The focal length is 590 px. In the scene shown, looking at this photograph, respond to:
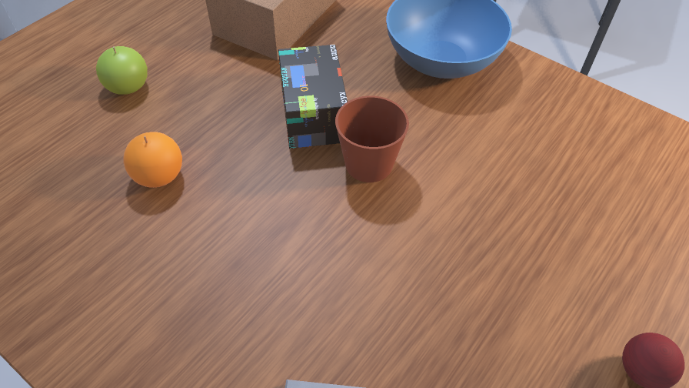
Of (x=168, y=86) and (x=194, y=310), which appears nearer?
(x=194, y=310)

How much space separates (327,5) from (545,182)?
0.472 meters

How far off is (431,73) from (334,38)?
18.9 cm

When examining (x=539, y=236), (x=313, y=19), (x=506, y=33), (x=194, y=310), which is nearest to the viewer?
(x=194, y=310)

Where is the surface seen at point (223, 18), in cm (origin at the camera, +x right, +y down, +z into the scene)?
(-18.7, -27.0, 91.6)

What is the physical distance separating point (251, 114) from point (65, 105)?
0.270 m

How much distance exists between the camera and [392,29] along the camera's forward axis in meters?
0.909

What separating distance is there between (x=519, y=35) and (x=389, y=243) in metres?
1.831

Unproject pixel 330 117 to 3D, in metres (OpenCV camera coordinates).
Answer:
(-0.019, -0.100, 0.775)

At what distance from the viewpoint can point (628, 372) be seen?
0.604m

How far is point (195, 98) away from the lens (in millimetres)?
869

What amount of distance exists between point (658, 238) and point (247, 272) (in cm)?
50.3

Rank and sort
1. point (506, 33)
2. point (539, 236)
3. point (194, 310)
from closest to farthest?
1. point (194, 310)
2. point (539, 236)
3. point (506, 33)

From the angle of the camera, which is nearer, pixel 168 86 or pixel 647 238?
pixel 647 238

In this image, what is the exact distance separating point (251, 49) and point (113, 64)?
0.213 m

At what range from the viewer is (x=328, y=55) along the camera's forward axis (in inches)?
32.42

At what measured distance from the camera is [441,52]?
3.062 feet

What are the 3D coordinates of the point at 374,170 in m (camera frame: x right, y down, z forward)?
(0.038, -0.030, 0.751)

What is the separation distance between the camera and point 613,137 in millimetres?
834

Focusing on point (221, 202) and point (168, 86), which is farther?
point (168, 86)

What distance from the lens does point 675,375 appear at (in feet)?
1.902

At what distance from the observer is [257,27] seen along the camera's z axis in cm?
89.1

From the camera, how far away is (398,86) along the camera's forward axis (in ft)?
2.922
